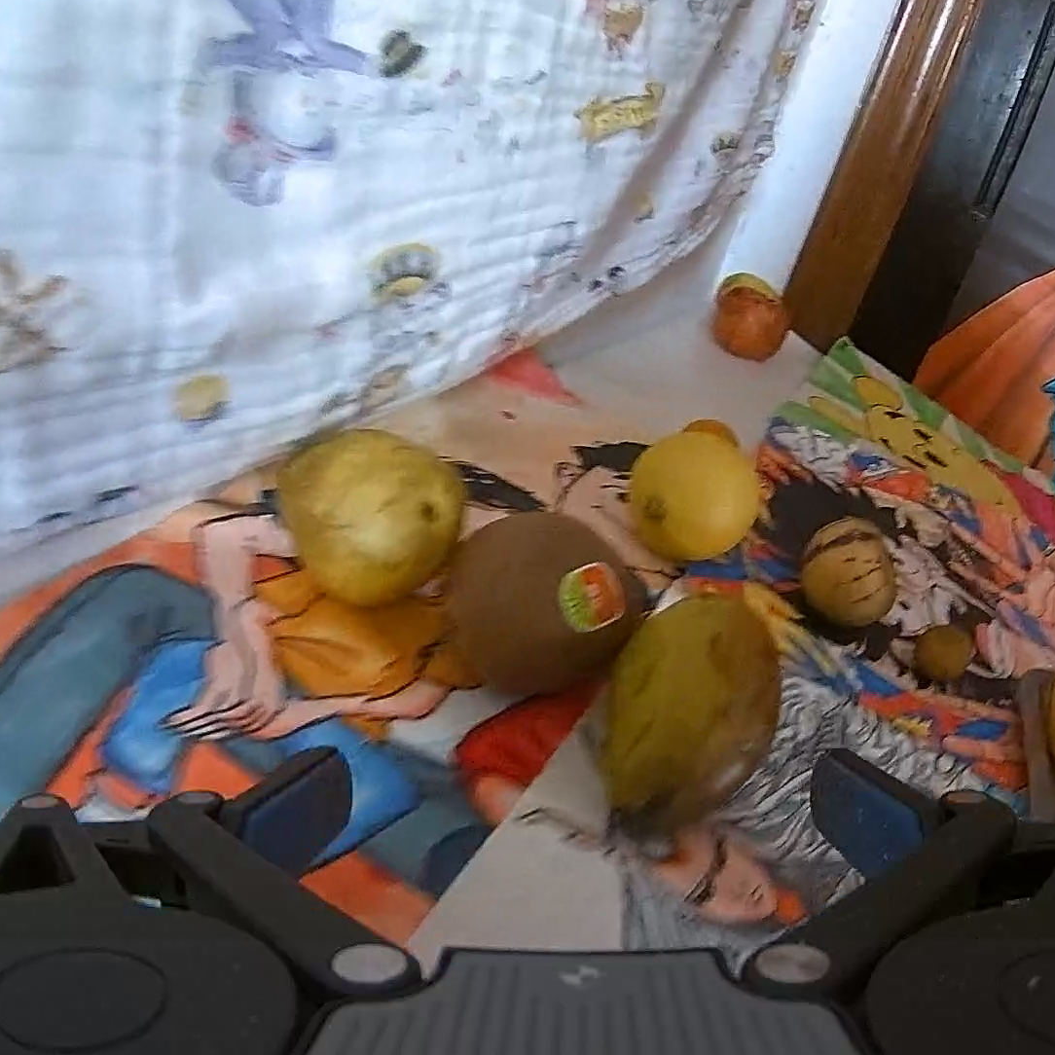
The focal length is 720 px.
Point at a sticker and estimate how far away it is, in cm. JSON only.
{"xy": [594, 599], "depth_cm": 20.0}
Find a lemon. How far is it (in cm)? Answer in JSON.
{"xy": [696, 497], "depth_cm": 27.9}
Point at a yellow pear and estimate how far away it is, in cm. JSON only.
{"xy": [372, 519], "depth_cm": 19.7}
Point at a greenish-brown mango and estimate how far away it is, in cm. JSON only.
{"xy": [692, 697], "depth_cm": 18.1}
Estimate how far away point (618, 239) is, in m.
0.370
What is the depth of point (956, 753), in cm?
26.1
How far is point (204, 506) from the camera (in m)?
0.227
